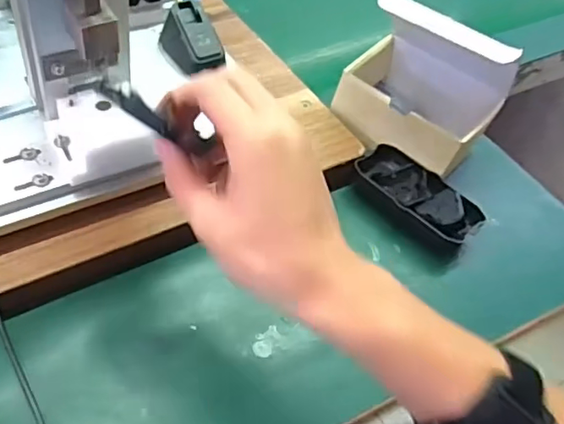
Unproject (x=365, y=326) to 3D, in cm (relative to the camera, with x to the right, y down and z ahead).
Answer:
(4.0, 5.6, 28.3)

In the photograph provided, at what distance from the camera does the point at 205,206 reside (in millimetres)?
299

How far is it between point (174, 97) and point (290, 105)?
0.842 feet

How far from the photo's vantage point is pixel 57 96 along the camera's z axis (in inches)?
15.93

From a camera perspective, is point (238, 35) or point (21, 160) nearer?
point (21, 160)

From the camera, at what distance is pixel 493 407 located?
0.921ft

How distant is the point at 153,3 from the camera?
53.9cm

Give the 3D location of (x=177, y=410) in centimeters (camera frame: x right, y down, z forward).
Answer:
(-7.5, 14.2, 38.5)

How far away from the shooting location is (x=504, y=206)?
1.848 ft

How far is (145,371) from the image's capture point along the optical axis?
39.0 cm

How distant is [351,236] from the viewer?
19.58 inches

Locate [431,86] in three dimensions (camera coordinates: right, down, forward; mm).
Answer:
(137, -117, 578)

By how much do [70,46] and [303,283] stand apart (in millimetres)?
240

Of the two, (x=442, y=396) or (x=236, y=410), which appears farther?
(x=236, y=410)

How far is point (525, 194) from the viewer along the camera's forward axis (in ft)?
1.871

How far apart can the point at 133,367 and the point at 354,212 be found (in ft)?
0.777

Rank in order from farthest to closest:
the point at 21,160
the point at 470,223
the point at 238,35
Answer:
the point at 238,35 > the point at 470,223 > the point at 21,160

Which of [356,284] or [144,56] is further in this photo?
[144,56]

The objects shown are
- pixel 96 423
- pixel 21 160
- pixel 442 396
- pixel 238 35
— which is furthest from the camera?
pixel 238 35

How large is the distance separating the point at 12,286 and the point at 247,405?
0.635ft

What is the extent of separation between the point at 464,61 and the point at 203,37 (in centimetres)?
23.5

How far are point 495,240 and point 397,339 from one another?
29.0 cm

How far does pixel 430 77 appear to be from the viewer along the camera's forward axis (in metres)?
0.576
